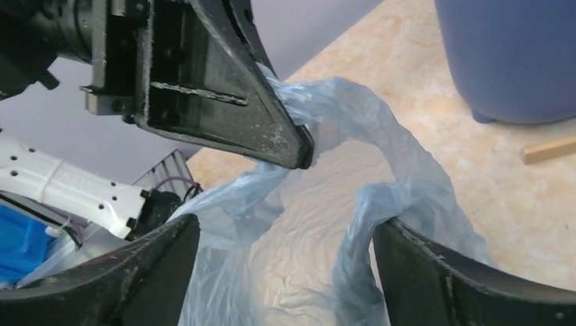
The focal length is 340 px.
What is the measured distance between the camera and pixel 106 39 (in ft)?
0.503

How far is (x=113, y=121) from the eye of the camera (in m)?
0.708

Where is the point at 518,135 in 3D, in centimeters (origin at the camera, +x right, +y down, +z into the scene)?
(31.2, -3.7, 44.6)

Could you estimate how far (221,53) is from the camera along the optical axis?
0.152 metres

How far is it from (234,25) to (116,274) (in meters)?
0.124

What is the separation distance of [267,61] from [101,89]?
78 mm

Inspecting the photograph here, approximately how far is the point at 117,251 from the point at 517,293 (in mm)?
103

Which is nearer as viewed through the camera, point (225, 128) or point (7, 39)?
point (225, 128)

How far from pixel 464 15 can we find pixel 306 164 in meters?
0.315

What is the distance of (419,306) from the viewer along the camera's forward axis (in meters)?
0.098

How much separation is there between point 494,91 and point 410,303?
398mm

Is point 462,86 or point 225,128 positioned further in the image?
point 462,86

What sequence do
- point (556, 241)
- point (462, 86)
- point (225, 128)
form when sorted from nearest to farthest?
point (225, 128)
point (556, 241)
point (462, 86)

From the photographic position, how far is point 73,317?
0.065m

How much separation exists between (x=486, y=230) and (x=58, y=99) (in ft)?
2.434

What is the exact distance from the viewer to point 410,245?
0.347 feet

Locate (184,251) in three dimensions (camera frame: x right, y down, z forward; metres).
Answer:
(-0.040, 0.034, 0.130)

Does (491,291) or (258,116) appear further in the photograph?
(258,116)

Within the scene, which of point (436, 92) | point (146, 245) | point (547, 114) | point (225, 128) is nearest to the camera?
point (146, 245)

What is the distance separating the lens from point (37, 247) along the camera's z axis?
78.6 centimetres

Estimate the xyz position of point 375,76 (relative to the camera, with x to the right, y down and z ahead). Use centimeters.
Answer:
(16.9, -16.6, 64.5)

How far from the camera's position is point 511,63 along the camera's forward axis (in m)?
0.365

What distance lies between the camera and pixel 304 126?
14.8cm
